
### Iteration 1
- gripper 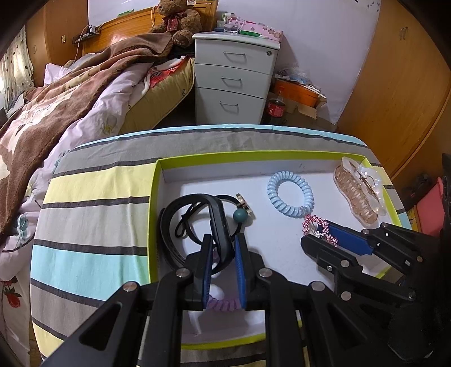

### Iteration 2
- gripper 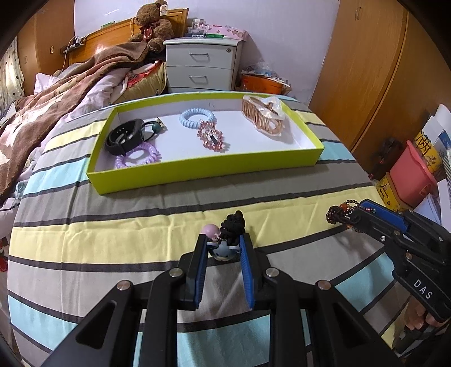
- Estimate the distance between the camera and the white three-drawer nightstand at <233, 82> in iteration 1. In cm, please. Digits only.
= 73.5
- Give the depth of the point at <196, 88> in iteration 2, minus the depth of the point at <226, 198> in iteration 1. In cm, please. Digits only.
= 70.9
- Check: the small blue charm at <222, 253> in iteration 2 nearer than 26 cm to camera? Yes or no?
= yes
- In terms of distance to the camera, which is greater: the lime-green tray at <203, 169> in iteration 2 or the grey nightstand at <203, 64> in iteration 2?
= grey nightstand
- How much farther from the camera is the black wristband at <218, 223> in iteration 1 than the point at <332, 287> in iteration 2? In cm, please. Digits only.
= 6.4
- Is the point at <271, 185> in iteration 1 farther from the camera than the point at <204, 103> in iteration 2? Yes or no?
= no
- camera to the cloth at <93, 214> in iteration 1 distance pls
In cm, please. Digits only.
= 14.6
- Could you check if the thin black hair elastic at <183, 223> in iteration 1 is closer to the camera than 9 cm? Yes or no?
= no
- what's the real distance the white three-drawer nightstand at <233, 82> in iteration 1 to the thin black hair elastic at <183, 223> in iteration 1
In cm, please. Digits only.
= 83.3
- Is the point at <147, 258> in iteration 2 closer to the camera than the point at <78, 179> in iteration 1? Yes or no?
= yes
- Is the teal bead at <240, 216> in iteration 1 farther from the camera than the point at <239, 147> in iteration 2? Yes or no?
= no
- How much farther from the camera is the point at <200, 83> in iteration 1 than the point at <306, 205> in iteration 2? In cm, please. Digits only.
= 59.7
